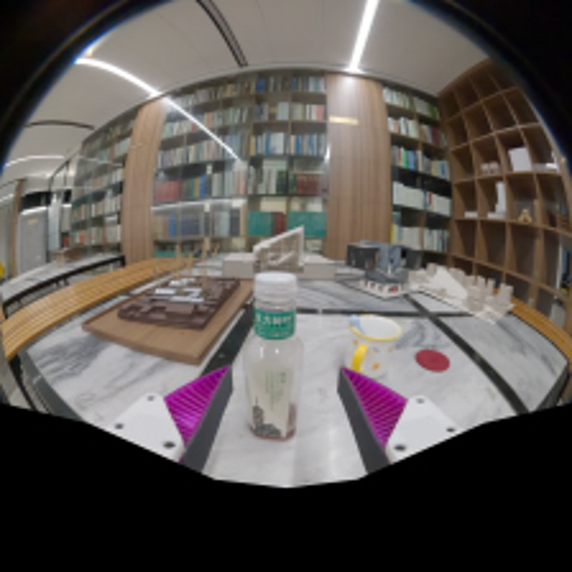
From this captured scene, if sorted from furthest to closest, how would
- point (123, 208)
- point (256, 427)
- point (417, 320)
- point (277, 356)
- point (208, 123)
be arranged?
1. point (123, 208)
2. point (208, 123)
3. point (417, 320)
4. point (256, 427)
5. point (277, 356)

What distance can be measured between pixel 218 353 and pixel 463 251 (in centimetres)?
312.7

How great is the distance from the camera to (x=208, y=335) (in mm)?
467

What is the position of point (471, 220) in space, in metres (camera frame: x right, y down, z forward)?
(2.373, -0.827, 2.007)

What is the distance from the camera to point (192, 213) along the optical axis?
8.207 feet

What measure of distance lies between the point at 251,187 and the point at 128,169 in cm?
206.4

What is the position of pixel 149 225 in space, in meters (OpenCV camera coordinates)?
(-1.884, -0.815, 2.572)

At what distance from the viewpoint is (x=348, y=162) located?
2.176 m

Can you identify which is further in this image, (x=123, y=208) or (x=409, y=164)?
(x=123, y=208)

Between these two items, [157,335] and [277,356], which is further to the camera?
[157,335]

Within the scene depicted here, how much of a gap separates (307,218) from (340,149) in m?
0.923

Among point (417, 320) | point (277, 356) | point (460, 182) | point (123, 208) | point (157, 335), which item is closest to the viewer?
point (277, 356)

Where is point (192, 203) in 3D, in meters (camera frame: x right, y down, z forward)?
(-1.160, -1.019, 2.466)

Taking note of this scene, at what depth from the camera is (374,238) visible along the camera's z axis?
92.72 inches

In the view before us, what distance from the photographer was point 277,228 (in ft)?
8.105

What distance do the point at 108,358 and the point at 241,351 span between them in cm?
30.7

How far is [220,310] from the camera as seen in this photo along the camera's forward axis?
628 mm

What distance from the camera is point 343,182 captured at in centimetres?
224.4

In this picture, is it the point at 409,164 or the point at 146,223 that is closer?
the point at 409,164

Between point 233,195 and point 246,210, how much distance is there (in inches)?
9.72

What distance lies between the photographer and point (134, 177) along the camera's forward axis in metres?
2.388

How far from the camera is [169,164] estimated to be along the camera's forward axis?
234.5 centimetres

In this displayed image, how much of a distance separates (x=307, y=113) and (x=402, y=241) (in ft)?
6.264
